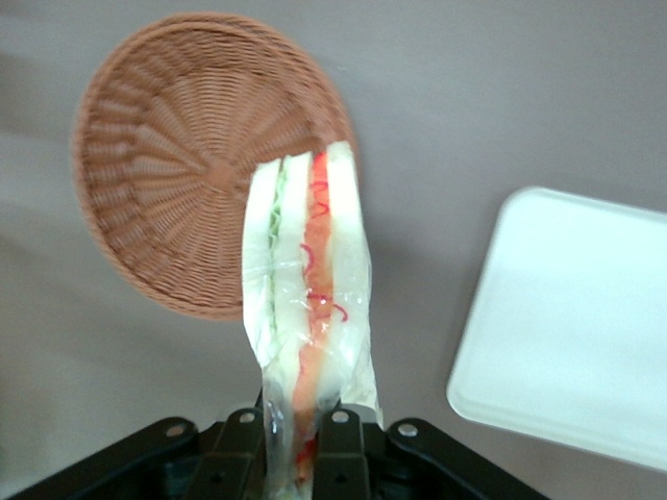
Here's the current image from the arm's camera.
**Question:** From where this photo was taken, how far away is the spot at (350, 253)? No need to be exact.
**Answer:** 16 centimetres

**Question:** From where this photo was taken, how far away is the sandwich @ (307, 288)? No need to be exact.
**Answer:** 15 centimetres

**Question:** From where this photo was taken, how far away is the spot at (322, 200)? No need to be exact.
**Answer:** 18 centimetres

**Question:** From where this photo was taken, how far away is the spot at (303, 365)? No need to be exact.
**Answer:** 13 centimetres

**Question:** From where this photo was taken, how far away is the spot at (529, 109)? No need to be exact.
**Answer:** 39 centimetres

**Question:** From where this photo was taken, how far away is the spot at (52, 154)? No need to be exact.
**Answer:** 47 centimetres

